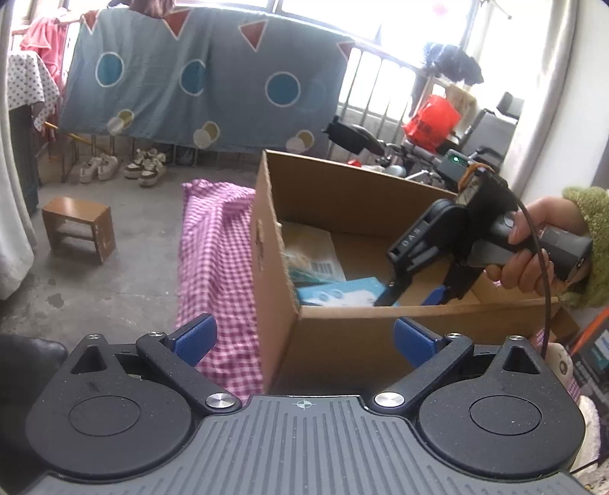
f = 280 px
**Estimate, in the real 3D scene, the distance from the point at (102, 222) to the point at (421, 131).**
It comes to 1468 millimetres.

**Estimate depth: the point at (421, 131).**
1292 millimetres or so.

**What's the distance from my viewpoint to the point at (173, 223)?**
1134 millimetres, roughly.

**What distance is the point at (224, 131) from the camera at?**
Roughly 1516 millimetres from the viewpoint.

